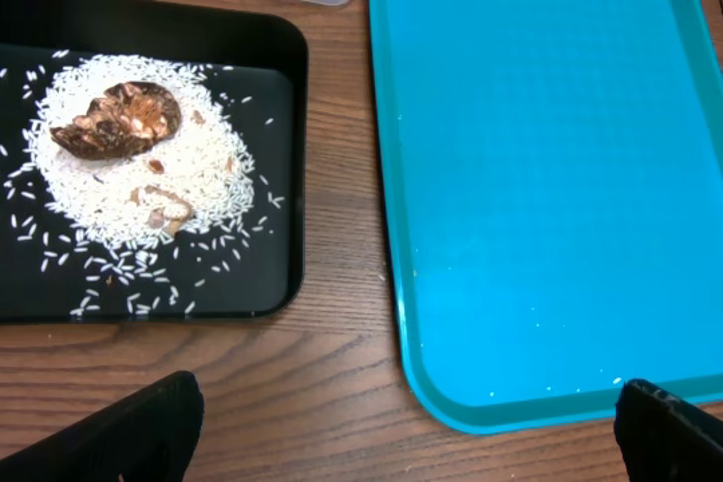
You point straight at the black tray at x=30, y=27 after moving 0.224 m to the left and 0.074 m up.
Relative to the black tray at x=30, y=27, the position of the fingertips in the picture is lower.
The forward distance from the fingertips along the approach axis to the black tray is 0.212 m.
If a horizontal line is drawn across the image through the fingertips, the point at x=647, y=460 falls below it.
